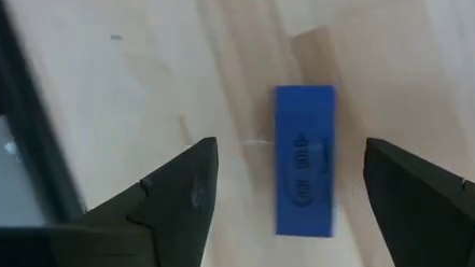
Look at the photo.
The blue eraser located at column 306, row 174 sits 0.7 cm from the gripper's fingertips.
